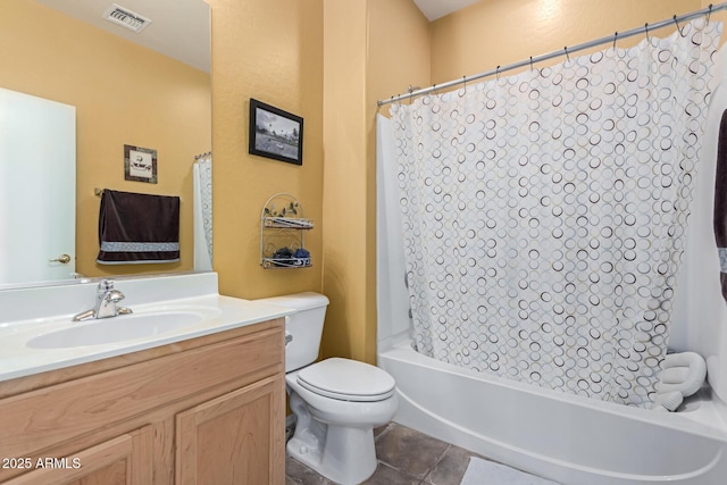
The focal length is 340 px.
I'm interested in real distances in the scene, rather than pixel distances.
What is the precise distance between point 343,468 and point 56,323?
1.23 m

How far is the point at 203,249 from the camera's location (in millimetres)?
1544

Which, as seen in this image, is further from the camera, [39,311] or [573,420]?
[573,420]

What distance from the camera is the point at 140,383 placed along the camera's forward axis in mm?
849

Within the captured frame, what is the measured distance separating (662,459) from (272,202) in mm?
1998

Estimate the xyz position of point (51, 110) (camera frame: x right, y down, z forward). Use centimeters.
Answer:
(-104, -44, 114)

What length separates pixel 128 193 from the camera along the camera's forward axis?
4.34 ft

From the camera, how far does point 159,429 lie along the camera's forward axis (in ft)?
2.90

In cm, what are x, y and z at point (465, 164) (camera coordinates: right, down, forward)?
(53, -41, 177)

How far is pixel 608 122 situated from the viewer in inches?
55.9

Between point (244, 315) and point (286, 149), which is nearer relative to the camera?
point (244, 315)

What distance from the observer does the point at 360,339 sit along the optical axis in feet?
6.45

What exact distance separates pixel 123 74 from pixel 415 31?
193 cm

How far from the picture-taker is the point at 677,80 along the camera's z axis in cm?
129

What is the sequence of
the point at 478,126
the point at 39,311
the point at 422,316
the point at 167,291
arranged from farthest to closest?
the point at 422,316
the point at 478,126
the point at 167,291
the point at 39,311

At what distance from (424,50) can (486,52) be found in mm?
455

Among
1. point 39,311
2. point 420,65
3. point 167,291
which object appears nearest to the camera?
point 39,311

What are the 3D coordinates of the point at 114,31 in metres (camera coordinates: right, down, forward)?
(-0.94, -0.79, 1.28)

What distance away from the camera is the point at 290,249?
1.92 m

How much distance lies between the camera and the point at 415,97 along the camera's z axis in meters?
1.98

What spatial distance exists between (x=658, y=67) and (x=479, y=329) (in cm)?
134

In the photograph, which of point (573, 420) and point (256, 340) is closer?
point (256, 340)

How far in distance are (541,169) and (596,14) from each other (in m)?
1.32
